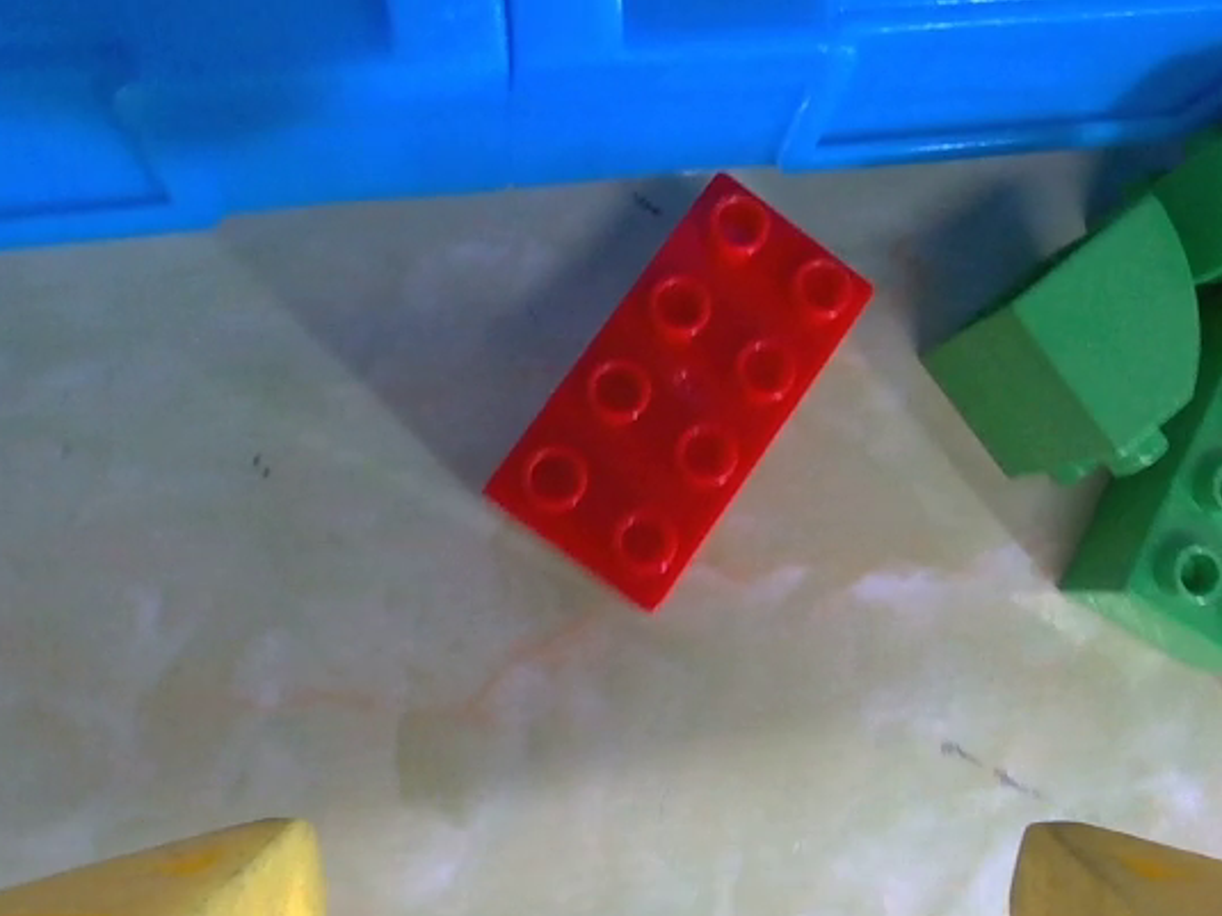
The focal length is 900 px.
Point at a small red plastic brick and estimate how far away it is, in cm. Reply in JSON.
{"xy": [658, 426], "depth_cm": 13.5}
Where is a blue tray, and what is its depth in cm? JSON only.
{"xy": [94, 108], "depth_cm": 9.7}
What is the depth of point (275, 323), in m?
0.15
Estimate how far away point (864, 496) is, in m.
0.16
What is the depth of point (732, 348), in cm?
13.8
